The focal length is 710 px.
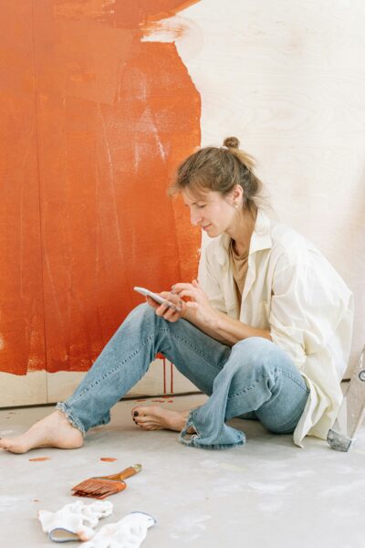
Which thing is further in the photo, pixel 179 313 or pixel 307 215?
pixel 307 215

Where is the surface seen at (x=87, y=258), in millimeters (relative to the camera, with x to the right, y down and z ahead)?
(-350, -59, 2609)

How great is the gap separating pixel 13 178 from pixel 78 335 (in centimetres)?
62

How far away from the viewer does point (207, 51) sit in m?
2.65

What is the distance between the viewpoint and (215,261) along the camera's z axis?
233cm

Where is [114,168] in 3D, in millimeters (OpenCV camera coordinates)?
(-250, -387, 2609)

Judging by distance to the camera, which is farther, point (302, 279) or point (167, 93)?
point (167, 93)

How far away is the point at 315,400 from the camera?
81.3 inches

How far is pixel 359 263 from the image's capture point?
295 centimetres

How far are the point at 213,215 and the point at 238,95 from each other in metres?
0.79

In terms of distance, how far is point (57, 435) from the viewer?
81.7 inches

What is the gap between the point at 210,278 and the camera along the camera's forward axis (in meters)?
2.38

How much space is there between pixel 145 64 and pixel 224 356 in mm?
1124

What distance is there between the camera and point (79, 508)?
5.27 ft

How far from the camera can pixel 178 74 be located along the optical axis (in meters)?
2.64

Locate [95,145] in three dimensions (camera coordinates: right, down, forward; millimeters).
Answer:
(-316, -465, 2580)

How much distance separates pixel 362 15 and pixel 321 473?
1.86 meters

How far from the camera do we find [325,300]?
207 cm

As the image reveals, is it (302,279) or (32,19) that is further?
(32,19)

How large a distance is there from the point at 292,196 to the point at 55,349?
1.10 meters

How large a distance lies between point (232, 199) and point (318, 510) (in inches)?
36.4
